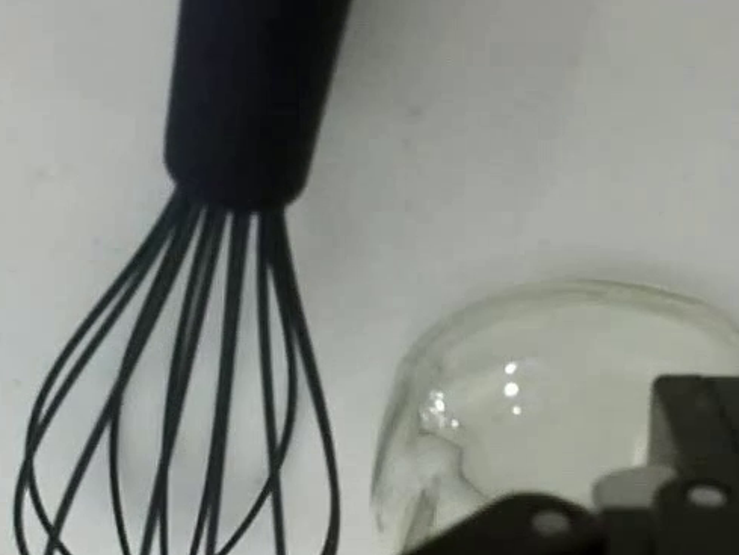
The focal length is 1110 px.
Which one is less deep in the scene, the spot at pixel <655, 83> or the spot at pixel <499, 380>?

the spot at pixel <655, 83>

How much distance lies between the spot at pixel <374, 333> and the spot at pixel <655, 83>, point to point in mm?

77 millimetres

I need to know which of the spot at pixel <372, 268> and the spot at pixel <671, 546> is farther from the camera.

the spot at pixel <372, 268>

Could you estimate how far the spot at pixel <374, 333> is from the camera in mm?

222 millimetres

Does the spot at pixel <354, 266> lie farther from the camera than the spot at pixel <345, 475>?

no

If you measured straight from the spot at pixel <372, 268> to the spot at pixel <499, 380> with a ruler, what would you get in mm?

35 millimetres

